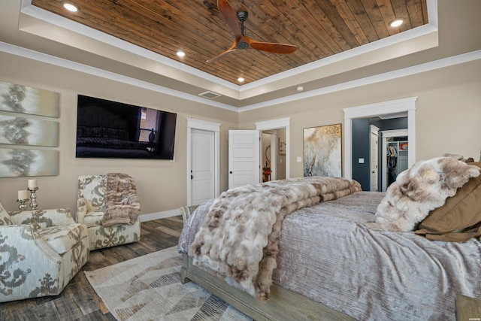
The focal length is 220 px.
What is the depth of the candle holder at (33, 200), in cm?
259.8
